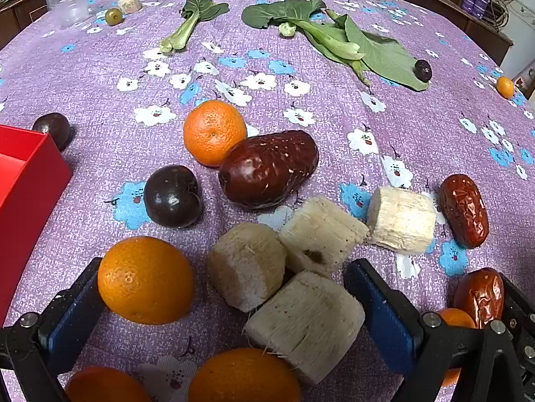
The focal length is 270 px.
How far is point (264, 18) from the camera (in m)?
0.256
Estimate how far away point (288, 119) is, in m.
0.166
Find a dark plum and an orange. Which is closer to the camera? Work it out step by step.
Dark plum: pixel (171, 194), depth ≈ 11.4 cm
Orange: pixel (245, 395), depth ≈ 5.9 cm
Comparison: 5.9 < 11.4
Closer to the camera: orange
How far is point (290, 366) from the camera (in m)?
0.068
